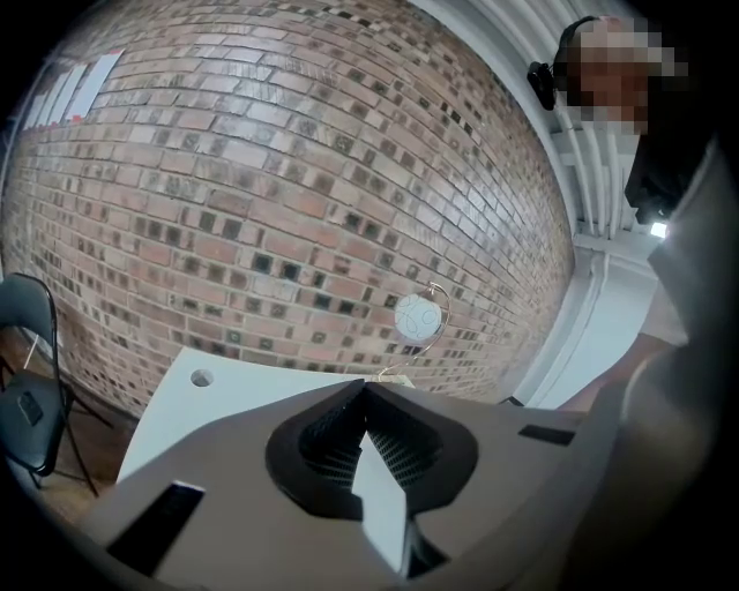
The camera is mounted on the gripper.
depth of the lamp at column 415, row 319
about 0.444 m
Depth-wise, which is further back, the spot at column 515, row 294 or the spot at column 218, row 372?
the spot at column 515, row 294
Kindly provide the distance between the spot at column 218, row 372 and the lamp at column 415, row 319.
about 0.541 m
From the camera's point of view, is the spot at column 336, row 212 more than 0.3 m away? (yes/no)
yes
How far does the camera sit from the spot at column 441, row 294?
about 0.666 m
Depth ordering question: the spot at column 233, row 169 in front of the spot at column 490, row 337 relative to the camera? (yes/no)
yes
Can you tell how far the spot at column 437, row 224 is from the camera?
about 0.550 m
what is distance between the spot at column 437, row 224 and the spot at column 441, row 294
about 0.277 m
